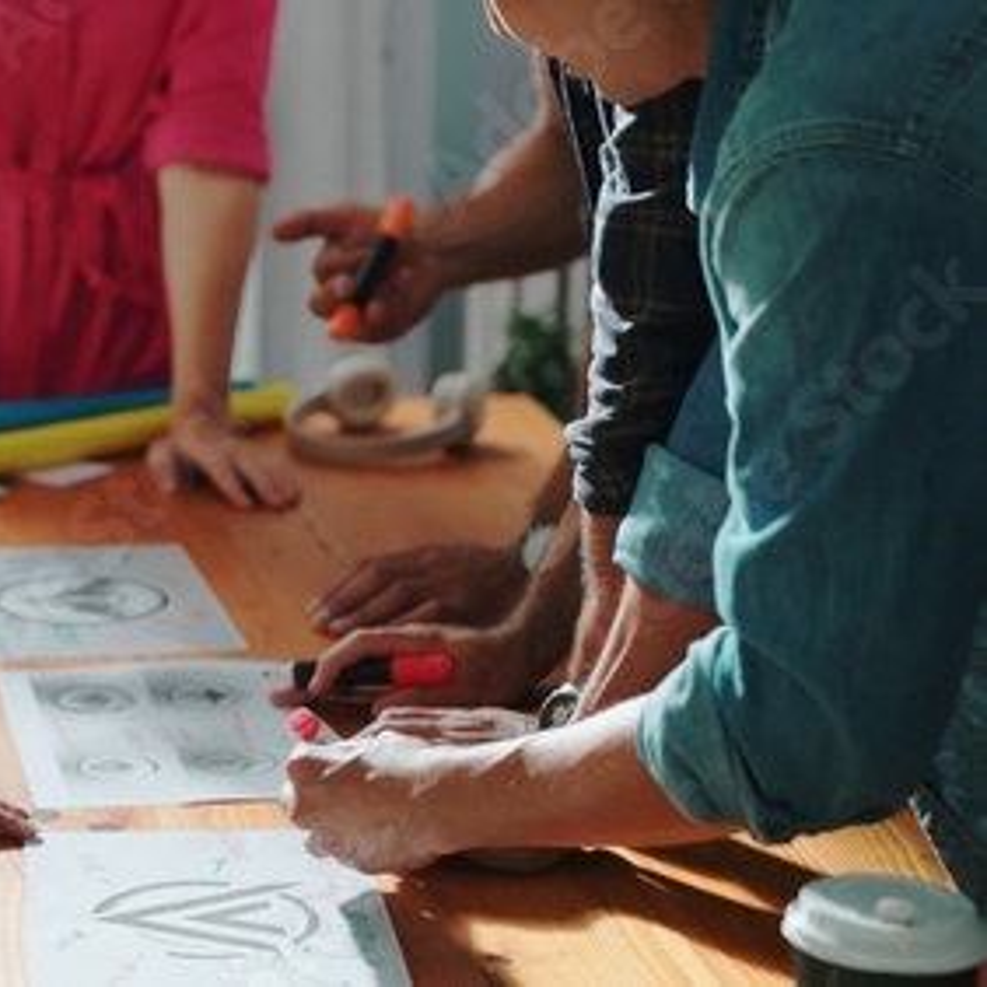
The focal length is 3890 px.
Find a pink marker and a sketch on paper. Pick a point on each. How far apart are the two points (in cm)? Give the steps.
Pink marker: pixel (383, 673), depth ≈ 360.0 cm
Sketch on paper: pixel (82, 603), depth ≈ 390.4 cm
Gap in the image plane ≈ 28.6 cm
Depth gap = 390.4 − 360.0 = 30.4 cm
Total distance = √(gap in the image plane² + depth gap²) = √(28.6² + 30.4²) = 41.7 cm
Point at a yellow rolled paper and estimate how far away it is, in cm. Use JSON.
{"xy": [71, 439], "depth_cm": 441.6}
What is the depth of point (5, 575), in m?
4.00
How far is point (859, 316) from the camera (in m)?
2.62
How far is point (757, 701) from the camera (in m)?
2.70
